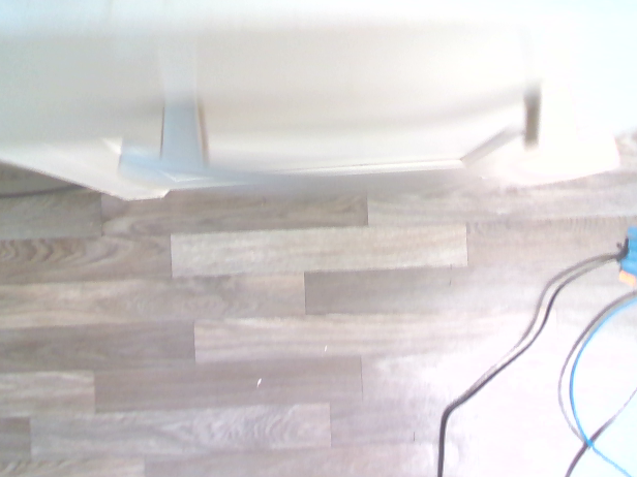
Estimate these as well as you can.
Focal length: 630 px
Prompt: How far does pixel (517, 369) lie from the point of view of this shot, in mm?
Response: 935 millimetres

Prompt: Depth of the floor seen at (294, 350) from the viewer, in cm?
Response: 93.0 centimetres

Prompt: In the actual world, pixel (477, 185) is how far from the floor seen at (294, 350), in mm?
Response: 366 millimetres

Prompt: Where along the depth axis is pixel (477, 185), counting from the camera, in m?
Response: 0.934 metres

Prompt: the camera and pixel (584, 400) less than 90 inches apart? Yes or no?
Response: yes

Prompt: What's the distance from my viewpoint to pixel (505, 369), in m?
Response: 0.935 metres

